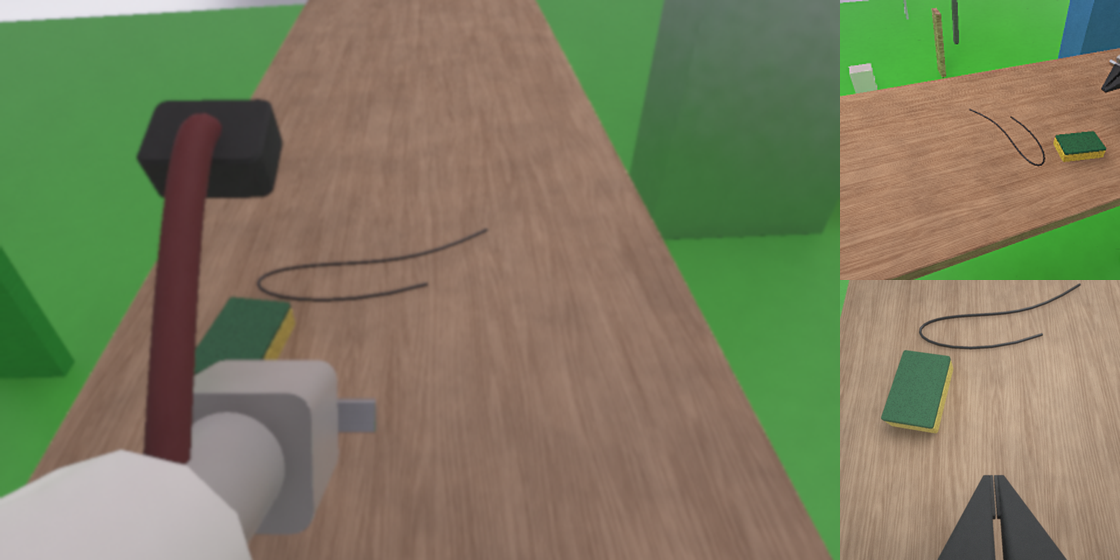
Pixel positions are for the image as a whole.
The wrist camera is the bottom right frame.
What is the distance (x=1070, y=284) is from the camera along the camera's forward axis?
0.983 ft

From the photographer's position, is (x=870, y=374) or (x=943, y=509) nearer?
(x=943, y=509)

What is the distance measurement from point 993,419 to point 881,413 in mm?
133

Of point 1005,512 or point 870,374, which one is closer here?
point 1005,512

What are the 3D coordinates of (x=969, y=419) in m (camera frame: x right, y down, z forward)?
(-0.013, 0.000, 0.241)

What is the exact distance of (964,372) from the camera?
260 millimetres

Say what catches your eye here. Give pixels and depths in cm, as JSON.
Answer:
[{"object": "sponge", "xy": [918, 391], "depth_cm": 22.4}]

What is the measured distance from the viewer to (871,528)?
20.9cm

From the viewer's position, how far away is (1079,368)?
0.845 feet

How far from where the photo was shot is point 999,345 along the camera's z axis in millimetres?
267

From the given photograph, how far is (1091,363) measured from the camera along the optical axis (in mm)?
259

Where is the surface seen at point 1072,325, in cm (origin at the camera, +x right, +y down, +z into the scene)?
(12.4, -12.7, 27.7)

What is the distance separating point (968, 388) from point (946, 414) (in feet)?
0.138

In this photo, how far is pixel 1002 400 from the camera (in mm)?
247

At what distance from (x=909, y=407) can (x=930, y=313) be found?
0.154 metres

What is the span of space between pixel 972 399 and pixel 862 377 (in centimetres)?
14.3

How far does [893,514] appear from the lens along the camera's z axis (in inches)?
8.35
